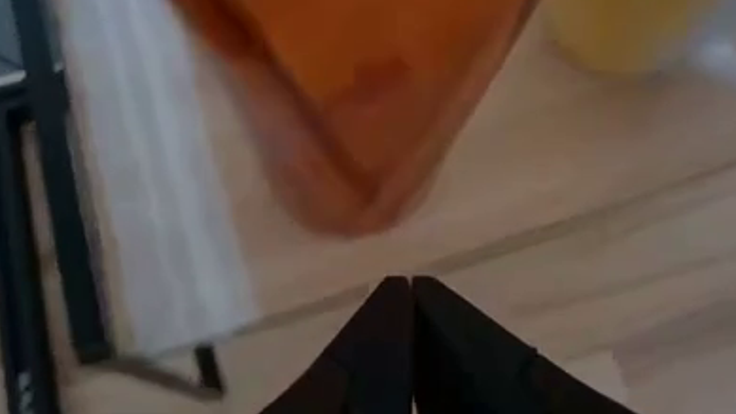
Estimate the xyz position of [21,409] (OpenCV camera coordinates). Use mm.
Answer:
(-189, 111, 330)

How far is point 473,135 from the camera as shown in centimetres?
24.5

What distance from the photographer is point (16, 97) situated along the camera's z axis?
0.391m

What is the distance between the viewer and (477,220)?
23.2cm

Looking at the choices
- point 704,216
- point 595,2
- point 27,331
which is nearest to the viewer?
point 595,2

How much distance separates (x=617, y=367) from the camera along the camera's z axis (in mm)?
360

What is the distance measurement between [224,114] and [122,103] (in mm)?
42

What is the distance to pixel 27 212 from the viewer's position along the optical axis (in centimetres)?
37.7

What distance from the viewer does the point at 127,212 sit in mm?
230

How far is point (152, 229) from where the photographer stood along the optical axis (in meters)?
0.229

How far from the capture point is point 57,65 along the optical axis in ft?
0.724

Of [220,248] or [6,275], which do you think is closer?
[220,248]

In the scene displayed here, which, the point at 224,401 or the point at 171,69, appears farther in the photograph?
the point at 224,401

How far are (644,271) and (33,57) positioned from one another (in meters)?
0.347

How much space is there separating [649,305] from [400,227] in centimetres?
21.9

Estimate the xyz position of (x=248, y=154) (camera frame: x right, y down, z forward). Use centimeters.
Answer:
(-4.7, -2.1, 24.3)

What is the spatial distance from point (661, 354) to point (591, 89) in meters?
0.193

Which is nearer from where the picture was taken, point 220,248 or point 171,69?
point 220,248

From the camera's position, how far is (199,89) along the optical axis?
25.2 centimetres

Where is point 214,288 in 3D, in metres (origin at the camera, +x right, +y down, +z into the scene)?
(-0.056, 0.030, 0.222)

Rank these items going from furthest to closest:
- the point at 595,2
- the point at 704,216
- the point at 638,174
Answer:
the point at 704,216 → the point at 638,174 → the point at 595,2

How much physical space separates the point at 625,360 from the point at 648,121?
0.173 metres

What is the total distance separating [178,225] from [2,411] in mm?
206
